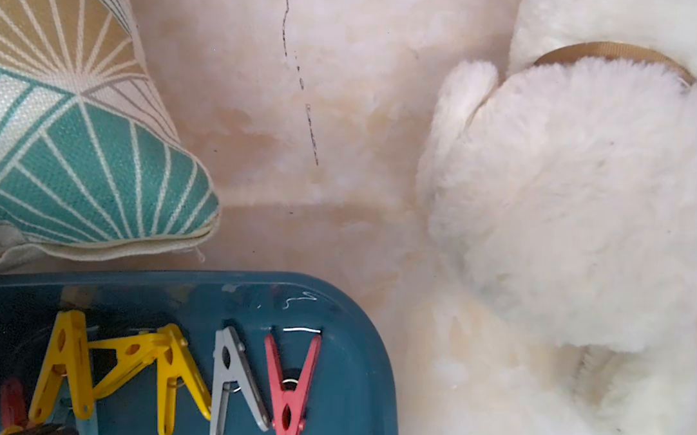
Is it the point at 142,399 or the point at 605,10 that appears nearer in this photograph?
the point at 605,10

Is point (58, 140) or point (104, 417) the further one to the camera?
point (104, 417)

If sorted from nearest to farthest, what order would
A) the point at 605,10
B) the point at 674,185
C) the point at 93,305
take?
the point at 674,185, the point at 605,10, the point at 93,305

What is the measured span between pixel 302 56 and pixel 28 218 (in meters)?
0.200

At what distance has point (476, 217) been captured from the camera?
16.8 cm

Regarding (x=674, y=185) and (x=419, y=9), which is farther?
(x=419, y=9)

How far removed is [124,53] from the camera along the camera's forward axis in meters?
0.199

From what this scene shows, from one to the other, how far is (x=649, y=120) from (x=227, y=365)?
0.220m

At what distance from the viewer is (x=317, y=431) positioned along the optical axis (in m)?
0.228

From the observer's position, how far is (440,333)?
0.244 meters

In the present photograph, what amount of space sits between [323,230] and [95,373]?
15.6cm

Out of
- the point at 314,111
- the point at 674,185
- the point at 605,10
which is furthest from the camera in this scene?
the point at 314,111

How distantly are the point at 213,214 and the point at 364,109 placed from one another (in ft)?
0.480

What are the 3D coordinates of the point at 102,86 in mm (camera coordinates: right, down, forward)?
(-101, -50, 175)

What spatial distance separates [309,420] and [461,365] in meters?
0.088

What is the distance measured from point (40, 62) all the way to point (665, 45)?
0.802 ft

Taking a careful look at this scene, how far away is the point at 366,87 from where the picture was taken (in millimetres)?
298

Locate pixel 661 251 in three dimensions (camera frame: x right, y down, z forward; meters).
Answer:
(0.108, 0.011, 0.155)

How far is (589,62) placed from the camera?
17.6 centimetres

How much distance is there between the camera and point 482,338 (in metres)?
0.242

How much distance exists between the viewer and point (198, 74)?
31.1 cm

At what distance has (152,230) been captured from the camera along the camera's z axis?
0.587 feet

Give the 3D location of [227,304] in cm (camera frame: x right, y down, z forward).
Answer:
(-6.6, 4.4, 23.1)
